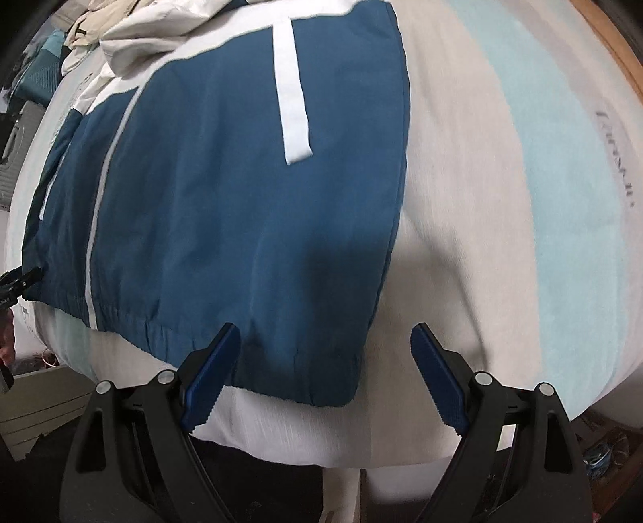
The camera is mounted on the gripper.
Give me the range from the camera to point x=478, y=195.
a: 13.7cm b: 9.3cm
-> a
What distance separates point x=205, y=132 from the camera?
a: 12.8cm b: 7.3cm
-> a
Compute the depth of point x=317, y=253 in camera coordinates.
a: 19.1cm b: 11.8cm c: 31.0cm d: 7.3cm
-> b
From this vantage point, how far off is point x=252, y=369?
a: 45.2cm b: 23.3cm c: 12.0cm d: 6.2cm
-> c
From this vantage point, how far off is point x=351, y=305?
a: 11.7cm b: 7.3cm
-> a
